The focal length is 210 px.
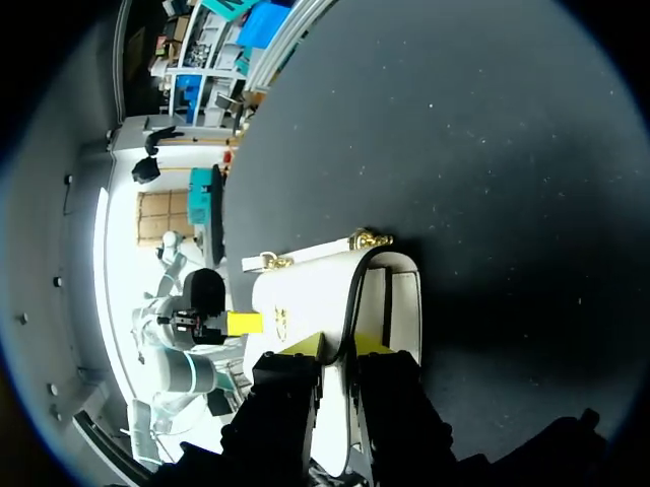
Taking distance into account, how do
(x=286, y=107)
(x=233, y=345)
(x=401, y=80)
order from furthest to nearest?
(x=233, y=345)
(x=286, y=107)
(x=401, y=80)

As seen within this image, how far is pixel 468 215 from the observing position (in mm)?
97

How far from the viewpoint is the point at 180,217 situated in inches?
98.94

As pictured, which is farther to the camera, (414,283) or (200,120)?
(200,120)

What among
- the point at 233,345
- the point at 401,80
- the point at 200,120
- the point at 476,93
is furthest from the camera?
the point at 200,120

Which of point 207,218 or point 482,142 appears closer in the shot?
point 482,142

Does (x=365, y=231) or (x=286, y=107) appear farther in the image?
(x=286, y=107)

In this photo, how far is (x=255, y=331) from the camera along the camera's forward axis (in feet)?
0.684

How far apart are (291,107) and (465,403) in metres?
0.372

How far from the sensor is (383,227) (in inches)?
5.73

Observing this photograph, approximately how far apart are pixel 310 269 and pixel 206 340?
0.211m

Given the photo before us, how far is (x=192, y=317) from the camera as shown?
22.3cm

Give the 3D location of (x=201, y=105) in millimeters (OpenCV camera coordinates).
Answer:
(-2103, -2288, 2247)

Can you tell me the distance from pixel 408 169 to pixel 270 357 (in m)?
0.130

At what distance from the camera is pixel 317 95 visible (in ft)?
0.654

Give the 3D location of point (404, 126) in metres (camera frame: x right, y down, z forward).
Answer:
(0.046, -0.085, 0.122)

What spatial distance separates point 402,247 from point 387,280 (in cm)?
3.1

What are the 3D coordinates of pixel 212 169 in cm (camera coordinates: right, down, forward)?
(-85.2, -56.5, 122.0)

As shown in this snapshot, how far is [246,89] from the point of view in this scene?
60.8cm

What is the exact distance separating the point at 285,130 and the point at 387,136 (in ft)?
0.630

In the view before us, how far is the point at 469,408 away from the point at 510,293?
8.0cm

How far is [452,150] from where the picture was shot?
0.326 feet

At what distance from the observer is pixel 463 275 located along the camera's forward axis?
101mm
